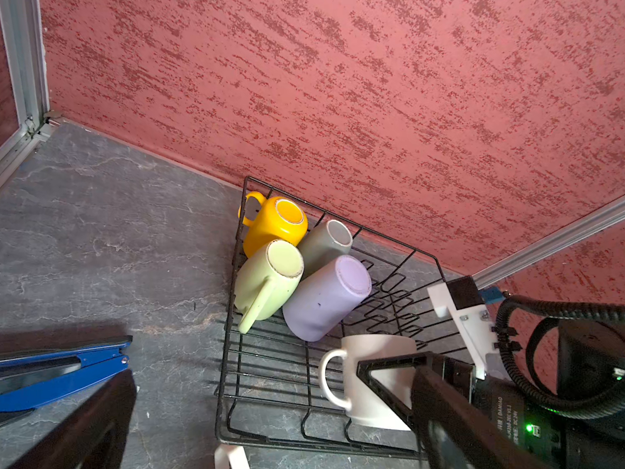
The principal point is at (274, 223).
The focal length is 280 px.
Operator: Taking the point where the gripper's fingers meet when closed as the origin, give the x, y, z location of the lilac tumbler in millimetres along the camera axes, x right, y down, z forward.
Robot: 74, 39, 284
